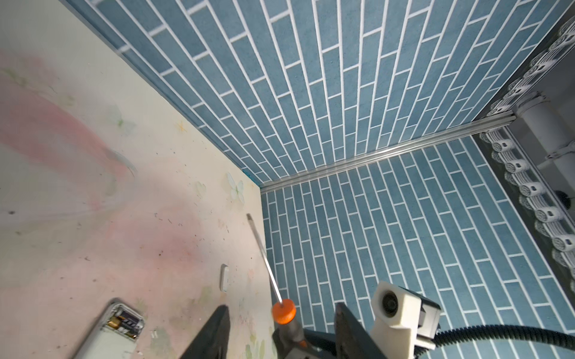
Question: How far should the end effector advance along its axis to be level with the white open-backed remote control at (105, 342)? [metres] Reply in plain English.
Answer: Only counting the approach direction, the white open-backed remote control at (105, 342) is forward of the fingertip plane by 0.074 metres.

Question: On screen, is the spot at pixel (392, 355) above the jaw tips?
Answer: No.

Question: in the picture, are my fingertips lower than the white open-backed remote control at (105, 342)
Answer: No.

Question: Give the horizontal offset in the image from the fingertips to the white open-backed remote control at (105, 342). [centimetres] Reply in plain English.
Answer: Seen from the wrist camera, the white open-backed remote control at (105, 342) is offset from the fingertips by 19.4 centimetres to the left.

